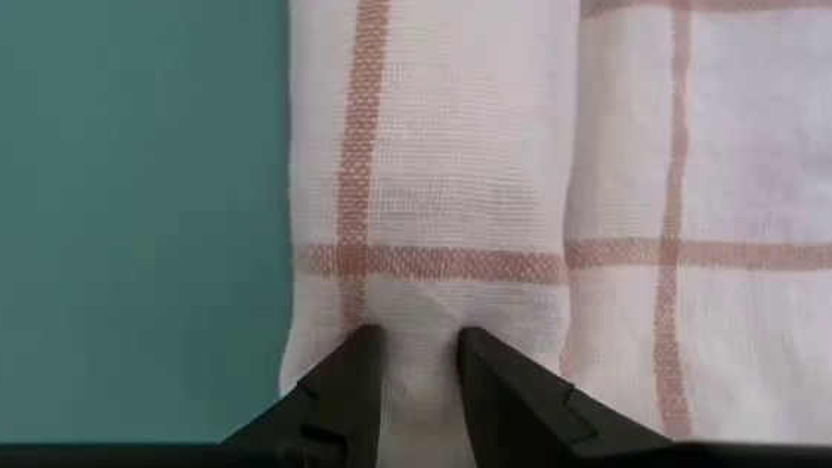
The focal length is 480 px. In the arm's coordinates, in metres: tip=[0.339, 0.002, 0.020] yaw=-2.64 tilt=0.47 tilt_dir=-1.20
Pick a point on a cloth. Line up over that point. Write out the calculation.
Cloth: pixel (619, 262)
Where the gripper would land: (415, 347)
Error right in the image ≈ 0.052 m
Error up in the image ≈ 0.020 m
Image right, in the arm's axes = (cos(yaw), sin(yaw)) = (cos(-2.64), sin(-2.64)) = (-0.877, -0.481)
Image up, in the arm's axes = (-sin(yaw), cos(yaw)) = (0.481, -0.877)
Move = error right * image right + error up * image up = 0.052 * (-0.877, -0.481) + 0.020 * (0.481, -0.877) = (-0.036, -0.043) m
Target = tip + move = (0.339, 0.002) + (-0.036, -0.043) = (0.303, -0.041) m
Distance to move = sqrt((-0.036)^2 + (-0.043)^2) = 0.056 m
Lined up before the move (within 0.02 m)? 0.056 >= 0.02, so no
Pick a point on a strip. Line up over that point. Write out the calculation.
Strip: pixel (362, 108)
Where the gripper would land: (415, 347)
Error right in the image ≈ -0.012 m
Error up in the image ≈ 0.052 m
Image right, in the arm's axes = (cos(yaw), sin(yaw)) = (cos(-2.64), sin(-2.64)) = (-0.877, -0.481)
Image up, in the arm's axes = (-sin(yaw), cos(yaw)) = (0.481, -0.877)
Move = error right * image right + error up * image up = -0.012 * (-0.877, -0.481) + 0.052 * (0.481, -0.877) = (0.036, -0.040) m
Target = tip + move = (0.339, 0.002) + (0.036, -0.040) = (0.375, -0.038) m
Distance to move = sqrt(0.036^2 + (-0.040)^2) = 0.054 m
Lined up before the move (within 0.02 m)? 0.054 >= 0.02, so no
